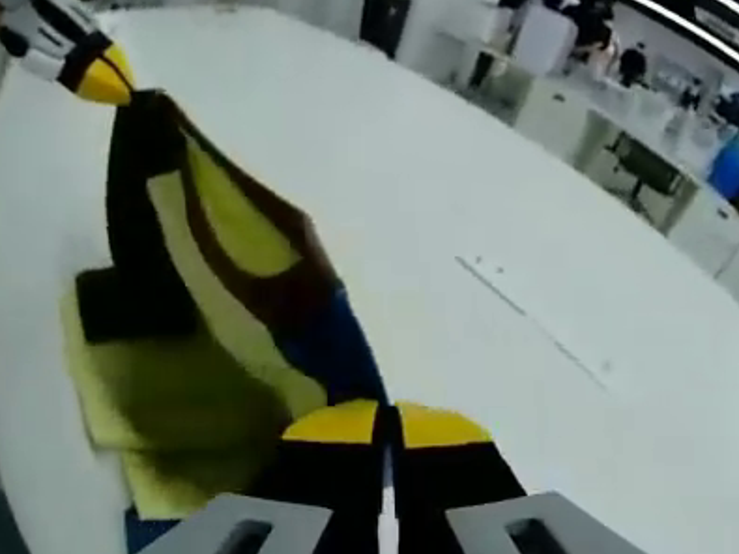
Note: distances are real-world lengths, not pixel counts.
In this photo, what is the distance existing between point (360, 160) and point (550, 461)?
21.05 inches

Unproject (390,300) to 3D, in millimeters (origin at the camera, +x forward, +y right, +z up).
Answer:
(442, 23, -26)

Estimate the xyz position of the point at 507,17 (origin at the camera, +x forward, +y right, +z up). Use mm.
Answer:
(2120, 925, 1714)

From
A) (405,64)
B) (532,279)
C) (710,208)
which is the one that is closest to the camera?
(532,279)

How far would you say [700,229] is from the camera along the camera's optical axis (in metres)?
1.573

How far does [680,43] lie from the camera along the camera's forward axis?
4.108 metres

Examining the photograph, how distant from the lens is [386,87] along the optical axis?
3.222ft

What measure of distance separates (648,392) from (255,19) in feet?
5.632

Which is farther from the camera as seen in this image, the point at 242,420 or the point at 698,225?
the point at 698,225

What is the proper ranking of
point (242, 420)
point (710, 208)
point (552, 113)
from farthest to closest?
1. point (552, 113)
2. point (710, 208)
3. point (242, 420)

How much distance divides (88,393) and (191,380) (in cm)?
9.7

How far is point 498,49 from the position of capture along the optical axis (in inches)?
86.34

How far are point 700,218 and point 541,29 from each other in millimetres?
1442

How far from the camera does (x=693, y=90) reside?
4327 millimetres

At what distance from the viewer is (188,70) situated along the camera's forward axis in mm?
777

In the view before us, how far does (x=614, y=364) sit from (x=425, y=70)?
9.302ft

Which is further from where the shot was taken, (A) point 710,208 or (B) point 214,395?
(A) point 710,208

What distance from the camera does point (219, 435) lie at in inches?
11.06

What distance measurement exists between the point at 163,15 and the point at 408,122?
1181 mm

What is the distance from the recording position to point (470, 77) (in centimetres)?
324.6

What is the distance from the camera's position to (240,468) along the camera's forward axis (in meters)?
0.268

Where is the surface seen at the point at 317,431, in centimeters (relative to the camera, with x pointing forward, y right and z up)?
(9.6, -1.4, -4.0)

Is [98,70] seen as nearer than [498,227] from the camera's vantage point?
Yes
